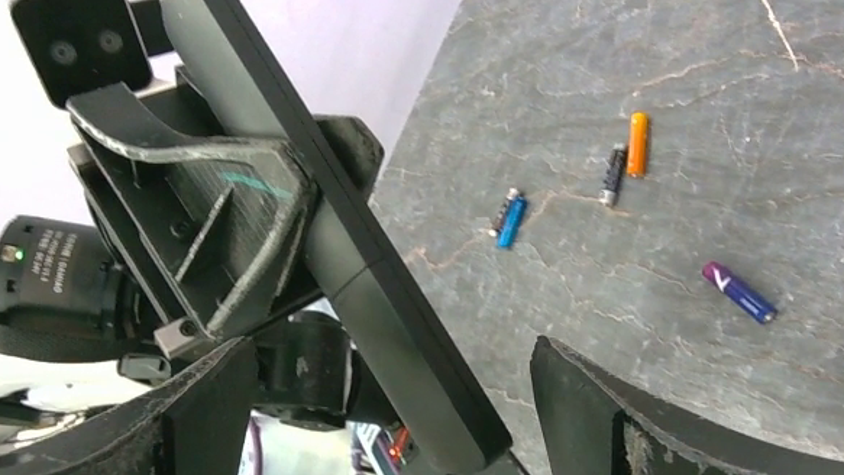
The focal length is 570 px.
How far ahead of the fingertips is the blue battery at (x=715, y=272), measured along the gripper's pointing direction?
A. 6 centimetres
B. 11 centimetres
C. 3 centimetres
B. 11 centimetres
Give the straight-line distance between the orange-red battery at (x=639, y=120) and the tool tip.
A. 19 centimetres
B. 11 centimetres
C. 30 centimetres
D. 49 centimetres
C. 30 centimetres
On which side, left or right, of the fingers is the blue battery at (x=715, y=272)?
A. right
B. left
A. right
